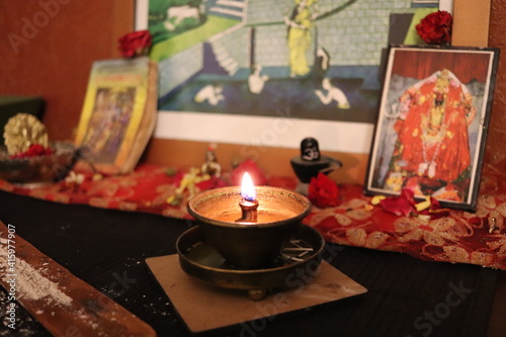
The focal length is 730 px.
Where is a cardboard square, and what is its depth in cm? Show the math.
Position in the image: (237, 303)
Edges: (168, 295), (366, 290)
Apparent span = √((366 - 168)² + (295 - 290)²) = 198 px
Physical span ≈ 15.9 cm
Depth = focal length · physical span / apparent span = 730 · 15.9 / 198 = 58.6 cm
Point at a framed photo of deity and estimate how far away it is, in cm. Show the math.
Position in the image: (433, 122)
Edges: (417, 197), (449, 48)
Apparent span = √((449 - 417)² + (197 - 48)²) = 152 px
Physical span ≈ 16.7 cm
Depth = focal length · physical span / apparent span = 730 · 16.7 / 152 = 80.2 cm
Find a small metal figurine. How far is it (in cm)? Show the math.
Position in the image: (311, 163)
Edges: (297, 190), (317, 141)
Apparent span = √((317 - 297)² + (190 - 141)²) = 53 px
Physical span ≈ 5.9 cm
Depth = focal length · physical span / apparent span = 730 · 5.9 / 53 = 81.3 cm
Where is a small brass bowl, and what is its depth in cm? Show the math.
Position in the image: (249, 234)
Edges: (197, 224), (300, 223)
Apparent span = √((300 - 197)² + (224 - 223)²) = 103 px
Physical span ≈ 8.0 cm
Depth = focal length · physical span / apparent span = 730 · 8.0 / 103 = 56.7 cm
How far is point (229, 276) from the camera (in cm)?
56.0
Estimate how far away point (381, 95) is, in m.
0.825
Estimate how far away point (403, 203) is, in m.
0.763
